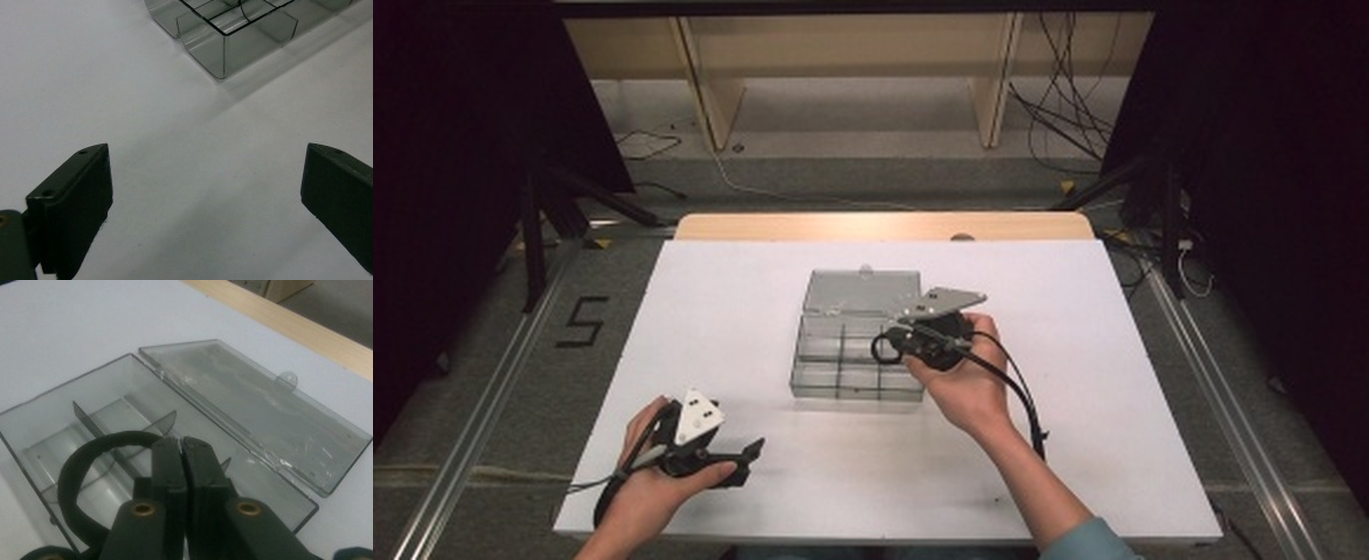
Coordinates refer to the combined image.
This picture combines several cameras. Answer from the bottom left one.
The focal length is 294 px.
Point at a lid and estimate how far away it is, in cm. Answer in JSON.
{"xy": [257, 411], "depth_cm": 27.3}
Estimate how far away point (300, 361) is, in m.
0.320
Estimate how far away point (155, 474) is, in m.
0.082
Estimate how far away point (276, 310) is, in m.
0.408
